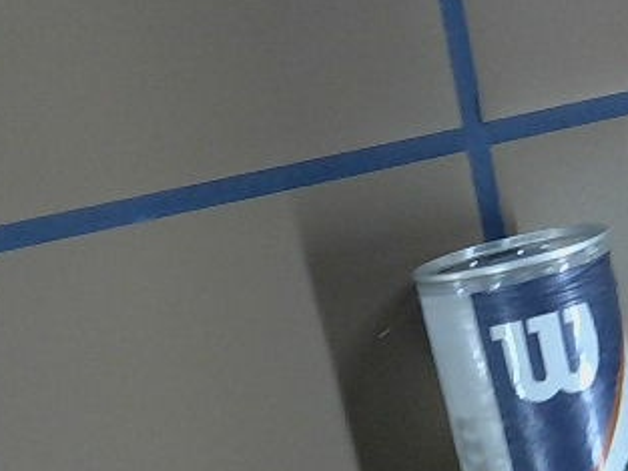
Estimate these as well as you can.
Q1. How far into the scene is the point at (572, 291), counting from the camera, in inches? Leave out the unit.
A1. 12.5

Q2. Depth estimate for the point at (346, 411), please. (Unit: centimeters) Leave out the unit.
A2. 38.2

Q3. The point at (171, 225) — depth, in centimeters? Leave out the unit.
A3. 36.9

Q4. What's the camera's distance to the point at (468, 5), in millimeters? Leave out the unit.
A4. 387

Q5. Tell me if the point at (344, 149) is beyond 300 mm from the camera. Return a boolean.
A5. True

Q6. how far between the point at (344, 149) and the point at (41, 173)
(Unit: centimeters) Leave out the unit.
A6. 11.7

